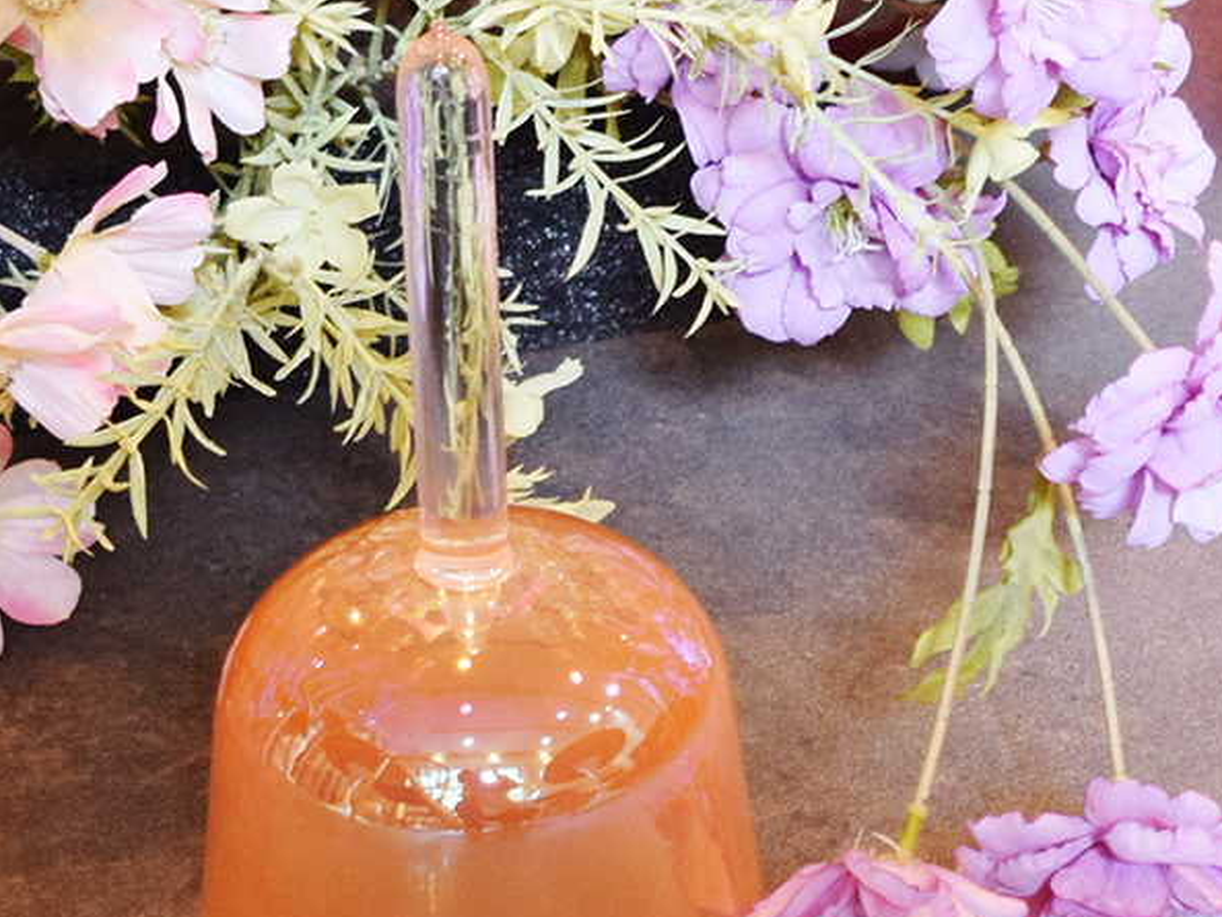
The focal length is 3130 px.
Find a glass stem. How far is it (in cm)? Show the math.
Location: (454, 312)
Endpoints: (437, 23), (466, 588)
Span in pixels = sqrt((466 - 437)^2 + (588 - 23)^2) = 566 px
Actual span ≈ 15.7 cm
Distance from the camera = focal length * actual span / span in pixels = 3130 * 15.7 / 566 = 86.8 cm
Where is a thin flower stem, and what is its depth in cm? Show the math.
Location: (969, 575)
Endpoints: (907, 856), (981, 250)
Span in pixels = sqrt((981 - 907)^2 + (856 - 250)^2) = 611 px
Actual span ≈ 17.7 cm
Distance from the camera = focal length * actual span / span in pixels = 3130 * 17.7 / 611 = 90.7 cm
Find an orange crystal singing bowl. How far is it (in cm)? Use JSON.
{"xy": [477, 794], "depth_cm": 85.9}
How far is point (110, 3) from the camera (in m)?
0.962
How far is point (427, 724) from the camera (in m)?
0.866
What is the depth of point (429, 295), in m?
0.864
